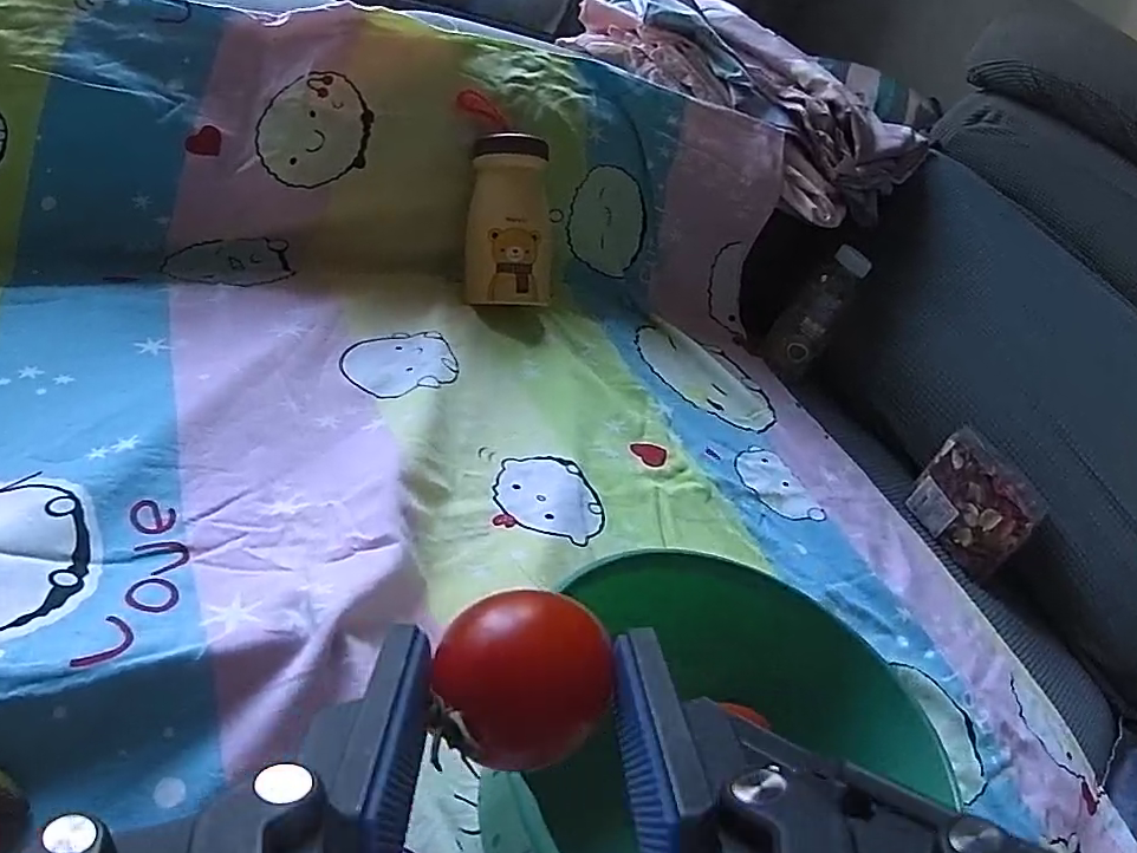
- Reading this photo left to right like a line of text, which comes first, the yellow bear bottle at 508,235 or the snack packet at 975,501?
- the yellow bear bottle
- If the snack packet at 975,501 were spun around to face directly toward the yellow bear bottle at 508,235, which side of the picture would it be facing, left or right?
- left
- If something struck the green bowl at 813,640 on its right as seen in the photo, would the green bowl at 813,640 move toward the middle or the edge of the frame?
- the middle
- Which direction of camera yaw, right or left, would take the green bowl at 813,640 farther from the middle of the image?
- left
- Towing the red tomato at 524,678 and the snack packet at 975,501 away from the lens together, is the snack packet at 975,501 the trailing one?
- no
